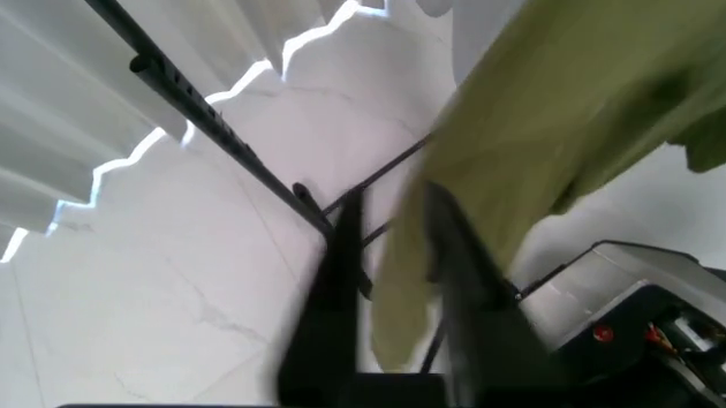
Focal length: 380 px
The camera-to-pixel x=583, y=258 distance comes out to 70.5 centimetres.
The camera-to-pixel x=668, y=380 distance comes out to 65.7 centimetres.
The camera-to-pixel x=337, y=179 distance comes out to 115.0 centimetres.
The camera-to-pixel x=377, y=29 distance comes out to 131.8 centimetres.
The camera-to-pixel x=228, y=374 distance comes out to 100.7 centimetres.
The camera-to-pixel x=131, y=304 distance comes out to 113.2 centimetres.
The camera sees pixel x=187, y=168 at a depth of 126.7 centimetres.
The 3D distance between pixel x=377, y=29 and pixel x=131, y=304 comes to 120.8 centimetres.
